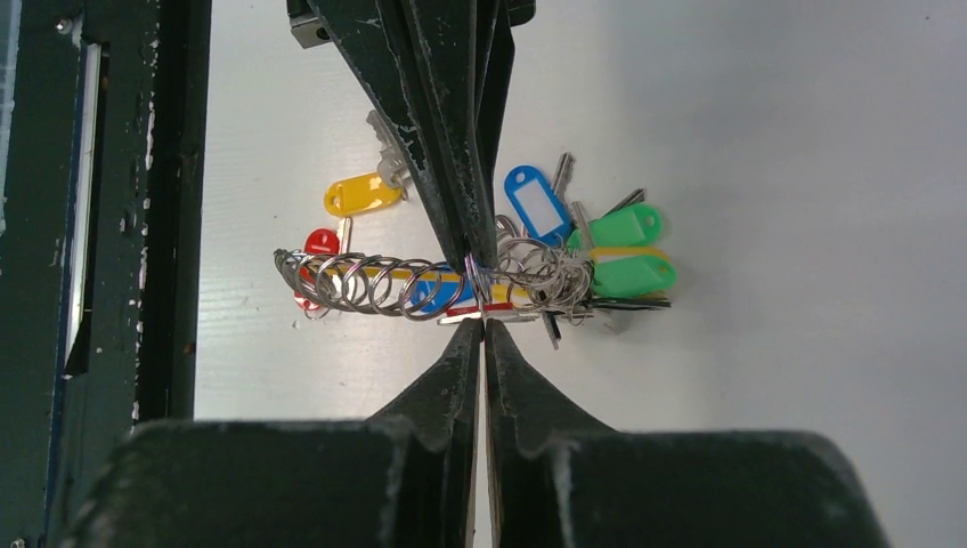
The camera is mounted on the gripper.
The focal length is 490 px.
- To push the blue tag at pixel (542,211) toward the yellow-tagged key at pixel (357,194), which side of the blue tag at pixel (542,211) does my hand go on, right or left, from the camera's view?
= right
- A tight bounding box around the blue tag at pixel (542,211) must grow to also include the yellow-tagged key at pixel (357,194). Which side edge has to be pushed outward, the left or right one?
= left
